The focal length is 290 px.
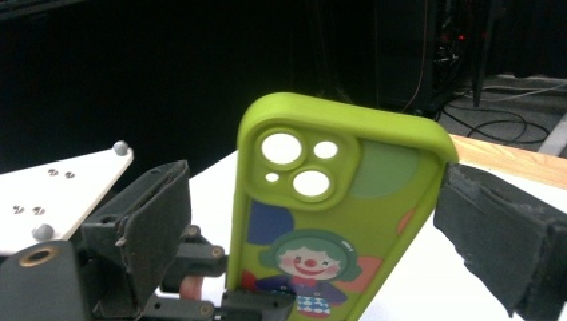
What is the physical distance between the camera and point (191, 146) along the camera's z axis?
1196mm

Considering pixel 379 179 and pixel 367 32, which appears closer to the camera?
pixel 379 179

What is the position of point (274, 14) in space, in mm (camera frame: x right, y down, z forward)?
(-38, -665, 1322)

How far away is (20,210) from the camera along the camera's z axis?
0.360 feet

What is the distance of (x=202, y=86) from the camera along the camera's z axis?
3.783 ft

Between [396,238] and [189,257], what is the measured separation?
11.7 centimetres

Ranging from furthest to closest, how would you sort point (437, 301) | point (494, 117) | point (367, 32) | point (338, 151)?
point (494, 117) > point (367, 32) > point (437, 301) > point (338, 151)

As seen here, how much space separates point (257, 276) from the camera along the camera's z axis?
0.146 meters

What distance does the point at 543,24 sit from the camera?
1625 mm

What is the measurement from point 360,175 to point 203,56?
1.152 meters

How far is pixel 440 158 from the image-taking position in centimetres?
8.5

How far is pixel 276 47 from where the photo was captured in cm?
138.4

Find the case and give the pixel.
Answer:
[334,221]

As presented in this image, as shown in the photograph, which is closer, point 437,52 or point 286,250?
point 286,250

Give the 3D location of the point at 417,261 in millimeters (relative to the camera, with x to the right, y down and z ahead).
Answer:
(145, 110, 312)

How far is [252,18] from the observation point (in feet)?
4.059

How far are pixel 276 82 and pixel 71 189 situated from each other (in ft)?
4.546

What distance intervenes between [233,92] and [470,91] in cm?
151.8
